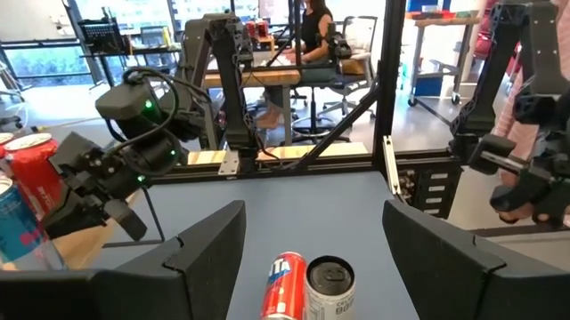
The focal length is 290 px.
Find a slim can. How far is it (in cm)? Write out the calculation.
Location: (329, 279)
Edge pixels: (305, 288), (354, 288)
Apparent size = 354 - 305 = 49 px
Physical size: about 5.2 cm
Distance from the camera = focal length * physical size / apparent size = 290 * 5.2 / 49 = 30.8 cm
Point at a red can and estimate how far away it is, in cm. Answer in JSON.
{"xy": [30, 150], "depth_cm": 36.2}
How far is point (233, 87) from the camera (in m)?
0.638
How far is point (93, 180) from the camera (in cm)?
35.2
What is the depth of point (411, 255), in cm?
8.7
